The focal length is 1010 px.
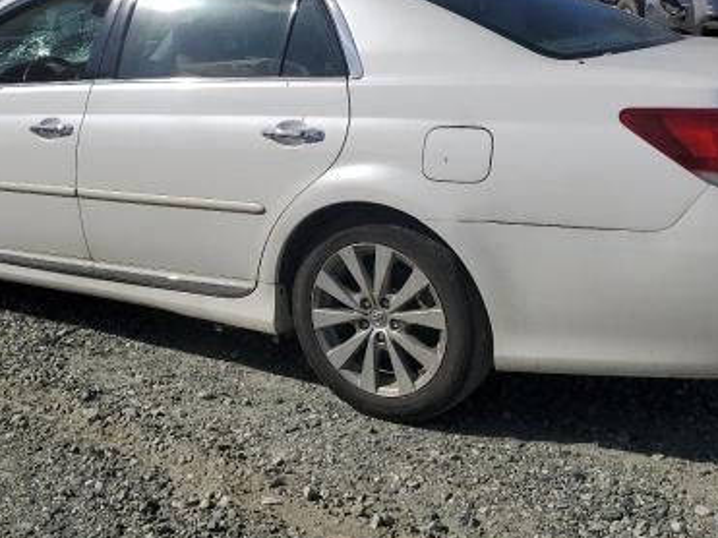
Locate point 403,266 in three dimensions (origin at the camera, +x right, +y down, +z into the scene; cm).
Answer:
(15, -1, 338)

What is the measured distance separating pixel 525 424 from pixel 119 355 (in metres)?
1.67

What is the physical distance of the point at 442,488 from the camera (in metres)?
3.12

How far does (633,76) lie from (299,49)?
1.19 metres

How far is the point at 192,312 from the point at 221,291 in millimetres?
196

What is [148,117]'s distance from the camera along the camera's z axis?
382 centimetres

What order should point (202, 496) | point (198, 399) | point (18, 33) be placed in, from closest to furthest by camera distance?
point (202, 496)
point (198, 399)
point (18, 33)

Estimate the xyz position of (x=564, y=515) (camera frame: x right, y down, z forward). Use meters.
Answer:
(0.58, 0.69, 2.97)

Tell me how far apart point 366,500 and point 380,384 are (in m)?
0.56

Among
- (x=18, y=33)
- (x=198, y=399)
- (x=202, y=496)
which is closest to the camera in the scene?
(x=202, y=496)

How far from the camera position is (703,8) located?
44.9 ft

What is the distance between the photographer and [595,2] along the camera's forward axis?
4225 millimetres

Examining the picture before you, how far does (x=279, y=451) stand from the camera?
3353mm

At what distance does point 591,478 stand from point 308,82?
5.24ft

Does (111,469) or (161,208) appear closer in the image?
(111,469)

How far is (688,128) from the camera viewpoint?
9.77 ft

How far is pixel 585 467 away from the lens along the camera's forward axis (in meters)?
3.24

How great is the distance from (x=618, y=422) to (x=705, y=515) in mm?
615

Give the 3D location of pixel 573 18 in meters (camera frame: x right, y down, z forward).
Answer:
(0.81, -0.95, 3.84)

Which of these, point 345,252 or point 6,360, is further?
point 6,360

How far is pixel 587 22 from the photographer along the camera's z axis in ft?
12.6

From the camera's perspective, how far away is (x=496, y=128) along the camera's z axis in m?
3.16

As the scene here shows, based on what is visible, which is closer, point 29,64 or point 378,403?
point 378,403
